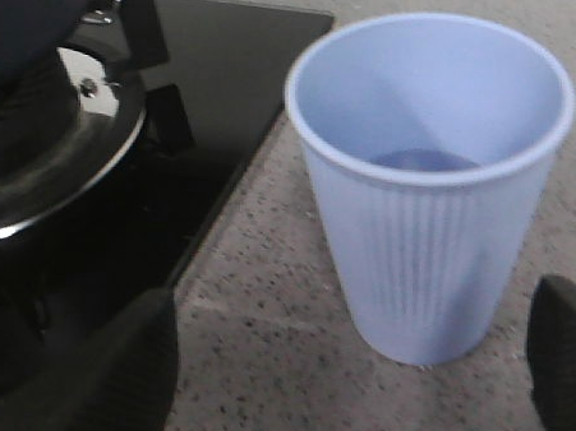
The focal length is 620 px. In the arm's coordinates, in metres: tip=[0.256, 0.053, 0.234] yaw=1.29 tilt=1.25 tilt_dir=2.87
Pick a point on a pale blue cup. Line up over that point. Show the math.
Pale blue cup: at (432, 119)
Where the gripper would land: below the picture
Error right in the picture ≈ 0.028 m
Error up in the picture ≈ 0.119 m
Picture right, in the arm's axes = (cos(yaw), sin(yaw)) = (cos(1.29), sin(1.29)) = (0.277, 0.961)
Picture up, in the arm's axes = (-sin(yaw), cos(yaw)) = (-0.961, 0.277)
Move = error right · picture right + error up · picture up = 0.028 · (0.277, 0.961) + 0.119 · (-0.961, 0.277) = (-0.107, 0.060) m
Target = tip + move = (0.256, 0.053) + (-0.107, 0.060) = (0.149, 0.113) m
Length of the move = √((-0.107)² + 0.060²) = 0.123 m
Lined up to begin with (within 0.02 m)? 0.123 ≥ 0.02, so no
